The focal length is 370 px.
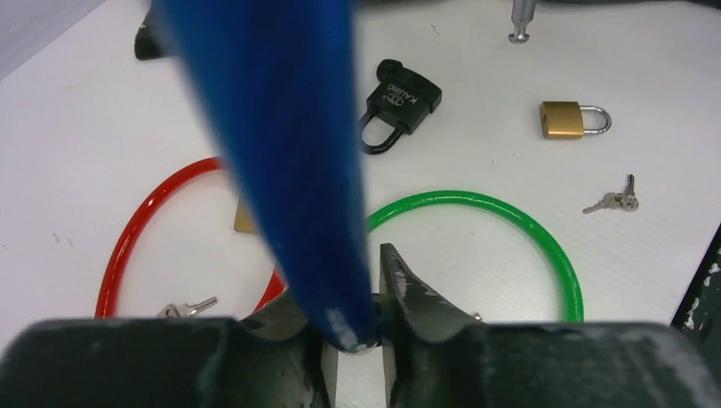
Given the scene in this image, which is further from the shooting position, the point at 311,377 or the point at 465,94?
the point at 465,94

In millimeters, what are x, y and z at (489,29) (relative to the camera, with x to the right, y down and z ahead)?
(132, -189, 391)

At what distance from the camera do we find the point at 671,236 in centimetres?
29.0

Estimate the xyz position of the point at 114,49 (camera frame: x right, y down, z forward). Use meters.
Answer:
(-0.305, -0.189, 0.440)

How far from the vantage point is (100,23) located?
46.2 cm

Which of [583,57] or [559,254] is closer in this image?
[559,254]

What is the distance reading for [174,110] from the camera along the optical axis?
39.3 centimetres

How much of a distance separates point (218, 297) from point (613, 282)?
31.7 centimetres

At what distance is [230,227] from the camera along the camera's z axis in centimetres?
33.2

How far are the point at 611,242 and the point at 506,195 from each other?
0.09m

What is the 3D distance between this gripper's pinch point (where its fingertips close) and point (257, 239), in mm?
200

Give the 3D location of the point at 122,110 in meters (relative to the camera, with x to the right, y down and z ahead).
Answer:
(-0.268, -0.104, 0.400)

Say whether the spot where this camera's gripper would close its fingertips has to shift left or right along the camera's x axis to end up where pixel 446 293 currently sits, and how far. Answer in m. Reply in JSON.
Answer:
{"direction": "right", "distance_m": 0.066}

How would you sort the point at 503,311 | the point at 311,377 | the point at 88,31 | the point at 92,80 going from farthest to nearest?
the point at 88,31
the point at 92,80
the point at 503,311
the point at 311,377

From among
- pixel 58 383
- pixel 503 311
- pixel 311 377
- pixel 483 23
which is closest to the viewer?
pixel 58 383

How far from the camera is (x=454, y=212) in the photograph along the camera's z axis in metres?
0.32

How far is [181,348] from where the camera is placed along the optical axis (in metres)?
0.03

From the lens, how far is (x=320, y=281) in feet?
0.22

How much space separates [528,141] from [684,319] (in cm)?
17.9

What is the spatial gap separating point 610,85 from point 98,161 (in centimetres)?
51.8

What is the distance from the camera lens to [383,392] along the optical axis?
0.876ft

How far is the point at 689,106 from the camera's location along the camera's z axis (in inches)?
13.08

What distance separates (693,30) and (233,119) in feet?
1.63

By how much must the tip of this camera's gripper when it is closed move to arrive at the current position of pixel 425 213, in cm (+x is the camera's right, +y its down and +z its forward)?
(5.3, -1.1, 16.9)

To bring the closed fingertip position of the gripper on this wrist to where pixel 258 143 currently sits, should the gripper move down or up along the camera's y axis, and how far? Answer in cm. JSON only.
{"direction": "up", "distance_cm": 2.7}

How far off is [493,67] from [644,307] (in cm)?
25.1

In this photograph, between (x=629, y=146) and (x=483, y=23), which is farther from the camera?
(x=483, y=23)
